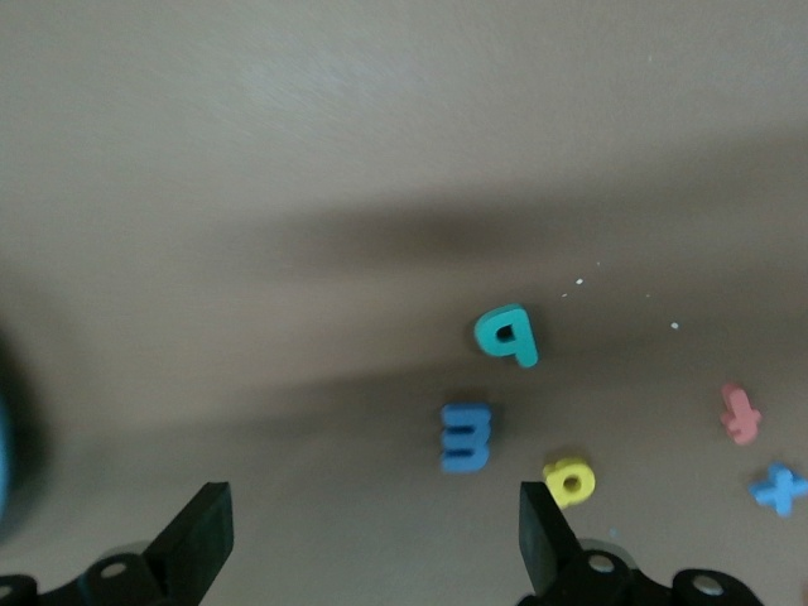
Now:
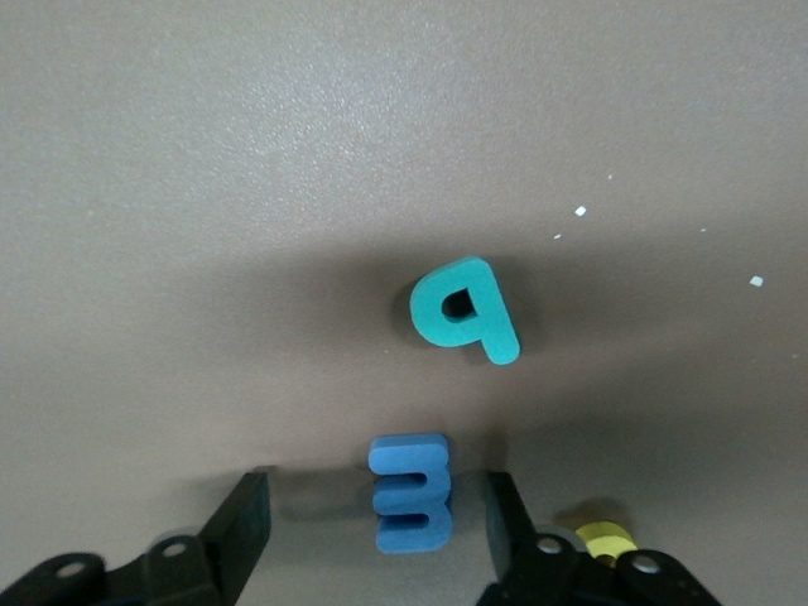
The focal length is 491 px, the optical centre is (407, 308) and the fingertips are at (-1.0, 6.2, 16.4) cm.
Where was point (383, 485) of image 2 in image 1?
[448, 432]
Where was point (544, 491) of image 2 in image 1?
[542, 437]
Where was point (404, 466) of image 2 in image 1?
[463, 422]
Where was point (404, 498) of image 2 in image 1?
[460, 440]
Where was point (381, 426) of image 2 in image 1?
[450, 397]
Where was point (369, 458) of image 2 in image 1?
[441, 416]
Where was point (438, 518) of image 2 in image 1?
[480, 452]
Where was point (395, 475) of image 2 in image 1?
[457, 427]
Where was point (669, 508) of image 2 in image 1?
[614, 448]
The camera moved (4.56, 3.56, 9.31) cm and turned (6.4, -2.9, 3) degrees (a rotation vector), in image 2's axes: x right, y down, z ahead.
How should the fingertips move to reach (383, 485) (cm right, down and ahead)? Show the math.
In image 1: (448, 432)
Lens distortion: small
With the camera's turn undone = (448, 432) rotated by (-6.4, 2.9, -3) degrees = (483, 490)
Shift in x = 483 - 383 = 100 px
Pixels from centre = 483 - 407 = 76 px
Depth = (focal length * move right - pixels from centre * move ahead) / shift = (491 * 4.56 - 76 * 9.31) / 100 = (2238.96 - 707.56) / 100 = 1531.4 / 100 = 15.3 cm
Right of the camera = (x - centre x) * depth / focal length = (383 - 407) * 15.3 / 491 = -0.7 cm
Down from the camera = (y - centre y) * depth / focal length = (485 - 308) * 15.3 / 491 = 5.5 cm
From the fingertips = (right, down, depth) - fingertips = (-0.7, 5.5, 15.3) - (-1.0, 6.2, 16.4) = (0.3, -0.7, -1.1) cm
Between the fingers? yes
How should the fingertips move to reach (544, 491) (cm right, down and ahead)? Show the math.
In image 1: (542, 437)
Lens distortion: small
With the camera's turn undone = (542, 437) rotated by (-6.4, 2.9, -3) degrees = (583, 492)
Shift in x = 583 - 544 = 39 px
Pixels from centre = 583 - 407 = 176 px
Depth = (focal length * move right - pixels from centre * move ahead) / shift = (491 * 4.56 - 176 * 9.31) / 39 = (2238.96 - 1638.56) / 39 = 600.4 / 39 = 15.4 cm
Right of the camera = (x - centre x) * depth / focal length = (544 - 407) * 15.4 / 491 = 4.3 cm
Down from the camera = (y - centre y) * depth / focal length = (491 - 308) * 15.4 / 491 = 5.7 cm
From the fingertips = (right, down, depth) - fingertips = (4.3, 5.7, 15.4) - (-1.0, 6.2, 16.4) = (5.3, -0.5, -1.0) cm
Between the fingers? no
